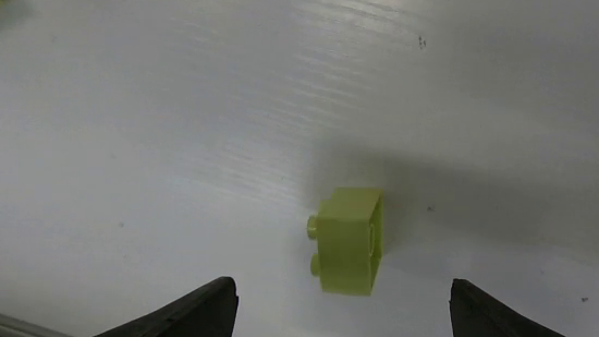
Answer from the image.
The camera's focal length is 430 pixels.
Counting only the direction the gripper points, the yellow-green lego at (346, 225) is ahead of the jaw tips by 0.018 m.
